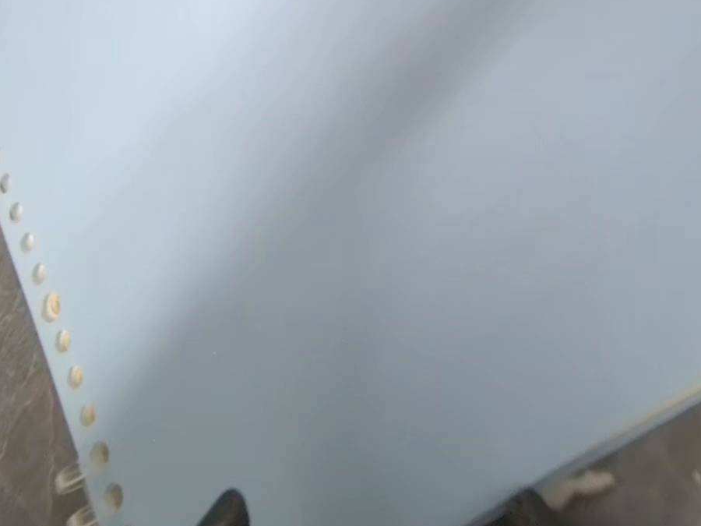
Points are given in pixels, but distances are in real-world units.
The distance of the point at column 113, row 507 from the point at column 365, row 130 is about 0.111 meters.
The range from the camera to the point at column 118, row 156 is 0.148 meters.
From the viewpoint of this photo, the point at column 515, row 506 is 0.093 meters away.
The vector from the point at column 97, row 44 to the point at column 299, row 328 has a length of 0.103 meters.
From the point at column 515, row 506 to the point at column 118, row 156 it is 0.127 meters.
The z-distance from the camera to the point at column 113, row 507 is 0.144 meters.
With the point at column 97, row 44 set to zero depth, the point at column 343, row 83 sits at -0.037 meters.
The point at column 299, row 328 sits 0.120 meters from the camera.
